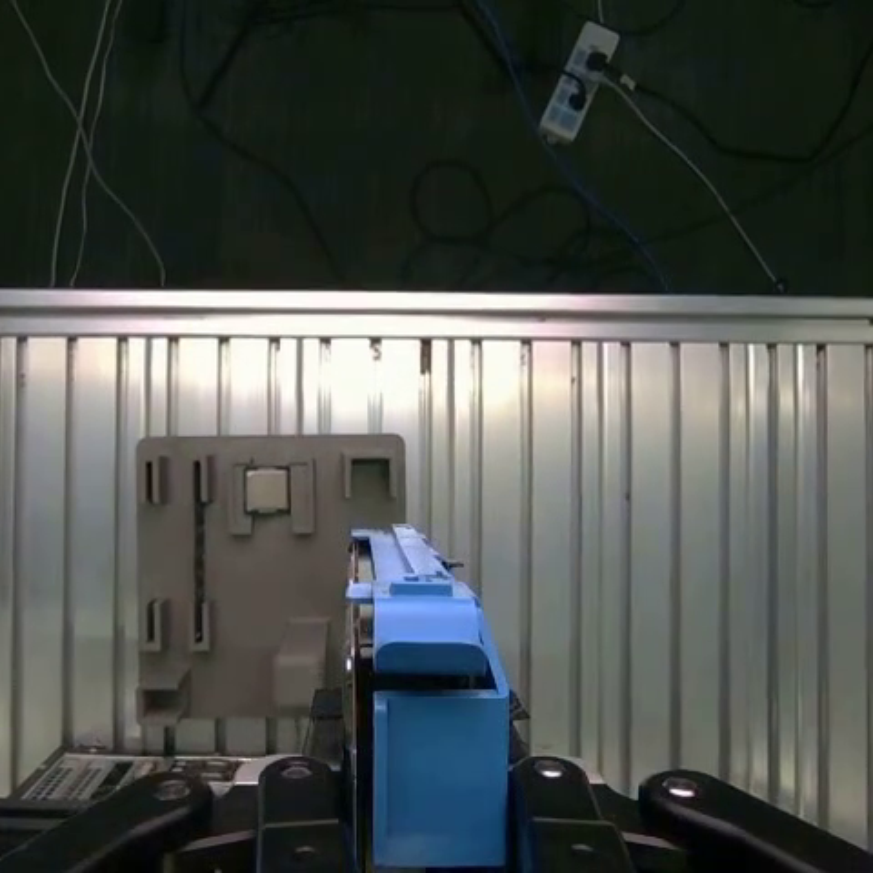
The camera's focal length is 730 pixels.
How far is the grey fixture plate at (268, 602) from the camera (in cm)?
56.6
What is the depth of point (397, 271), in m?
1.42
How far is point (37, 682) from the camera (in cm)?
56.2
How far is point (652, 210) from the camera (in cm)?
143.4
